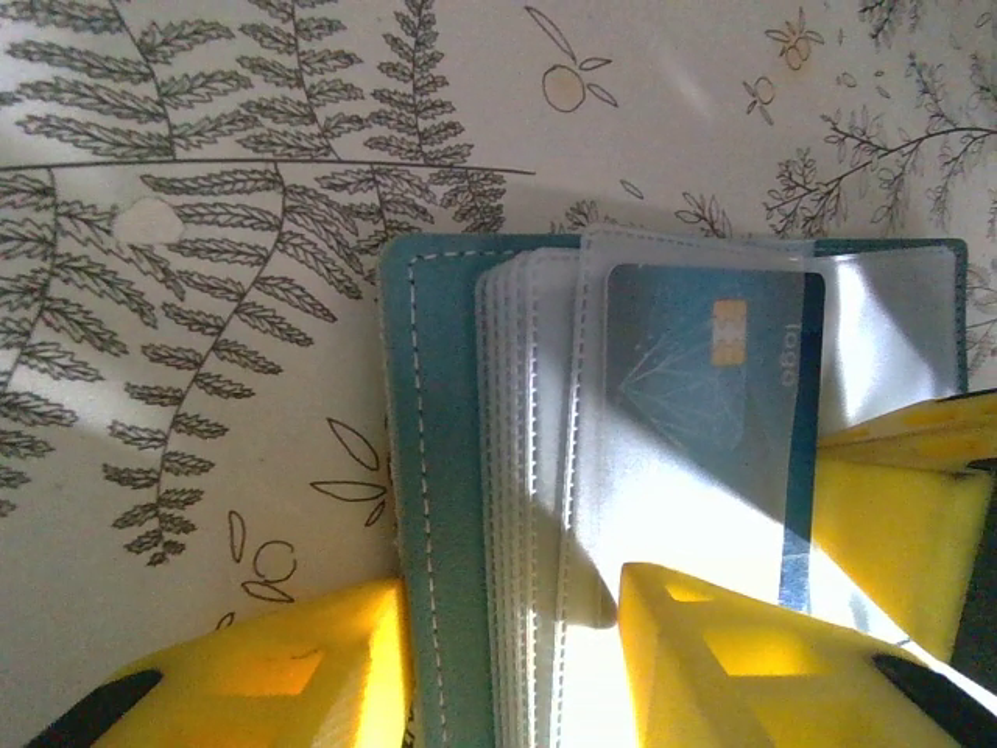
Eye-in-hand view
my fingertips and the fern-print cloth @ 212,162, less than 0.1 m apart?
yes
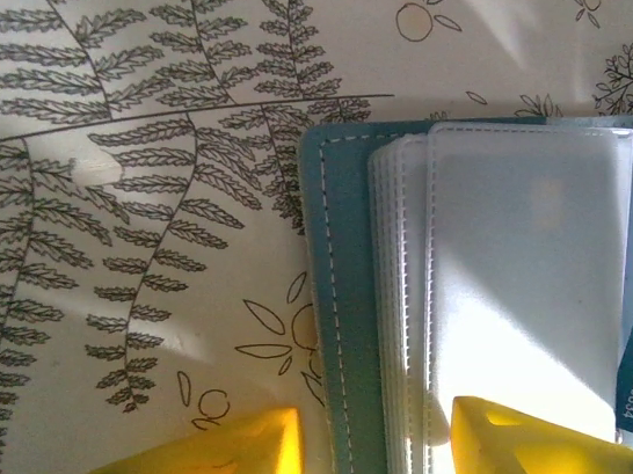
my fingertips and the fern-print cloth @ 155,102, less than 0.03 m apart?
no
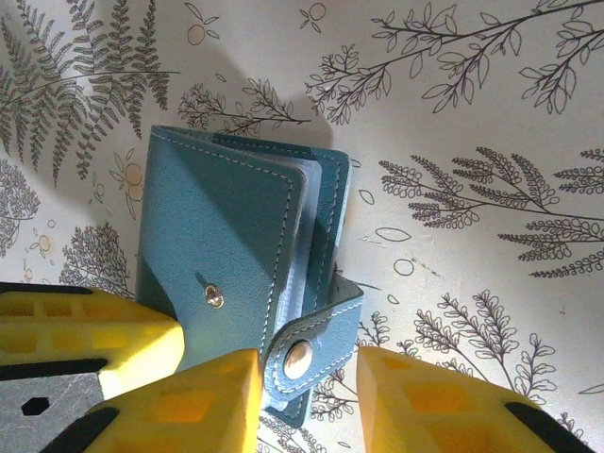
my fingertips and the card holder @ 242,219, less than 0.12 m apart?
yes
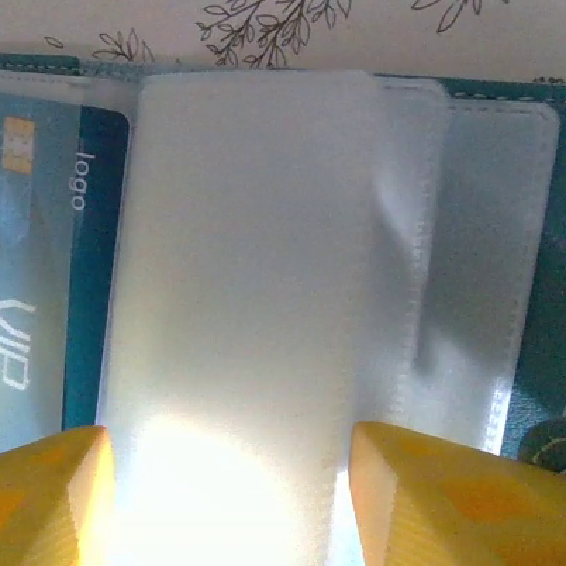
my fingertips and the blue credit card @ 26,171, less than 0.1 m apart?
yes
